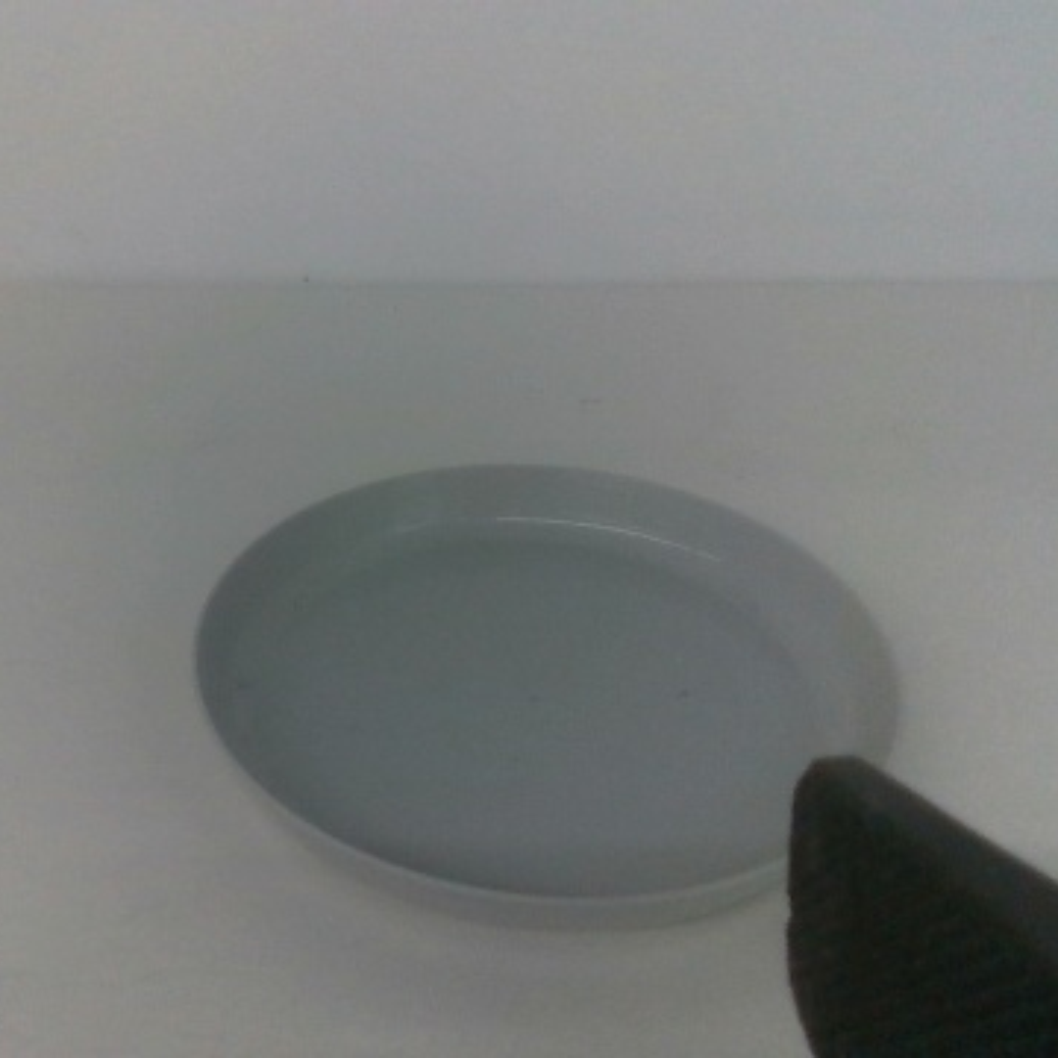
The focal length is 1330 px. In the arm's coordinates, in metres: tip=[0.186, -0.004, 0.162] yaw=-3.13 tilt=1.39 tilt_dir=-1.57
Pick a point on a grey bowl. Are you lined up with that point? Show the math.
Grey bowl: at (548, 692)
Spot straight below the gripper: below the picture
Offset right in the picture: about 0.056 m
Offset up in the picture: about 0.210 m
Picture right, in the arm's axes = (cos(yaw), sin(yaw)) = (cos(-3.13), sin(-3.13)) = (-1.000, -0.012)
Picture up, in the arm's axes = (-sin(yaw), cos(yaw)) = (0.012, -1.000)
Move = offset right * picture right + offset up * picture up = 0.056 * (-1.000, -0.012) + 0.210 * (0.012, -1.000) = (-0.053, -0.211) m
New position = tip + move = (0.186, -0.004) + (-0.053, -0.211) = (0.133, -0.215) m
Distance to move = sqrt((-0.053)^2 + (-0.211)^2) = 0.218 m
Lined up (within 0.02 m)? 0.218 >= 0.02, so no
